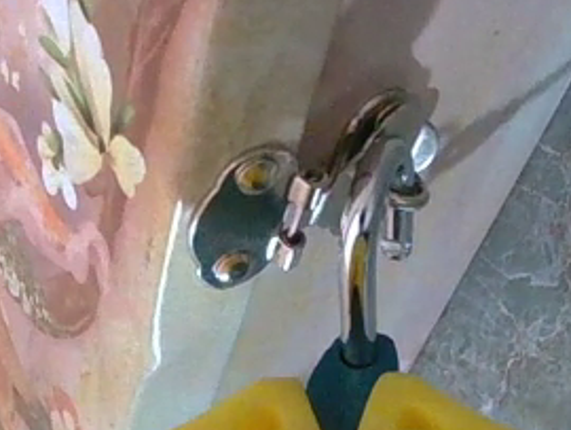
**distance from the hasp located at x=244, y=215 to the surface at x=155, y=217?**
~10 millimeters

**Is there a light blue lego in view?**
No.

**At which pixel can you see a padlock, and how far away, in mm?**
x=352, y=378, 97 millimeters

